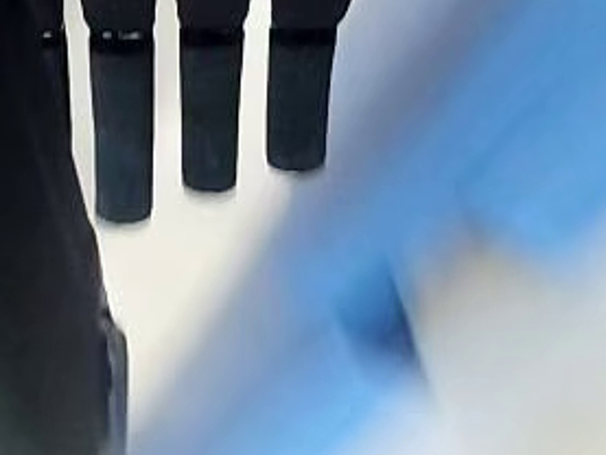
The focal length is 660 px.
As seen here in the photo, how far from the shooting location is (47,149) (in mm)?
61

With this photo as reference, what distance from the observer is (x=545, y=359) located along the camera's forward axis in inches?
8.84

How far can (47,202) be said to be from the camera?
62 mm

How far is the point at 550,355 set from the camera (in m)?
0.224

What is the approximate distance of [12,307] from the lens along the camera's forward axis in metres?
0.062

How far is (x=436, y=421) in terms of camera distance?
0.250 meters

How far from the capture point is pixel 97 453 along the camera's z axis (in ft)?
0.276
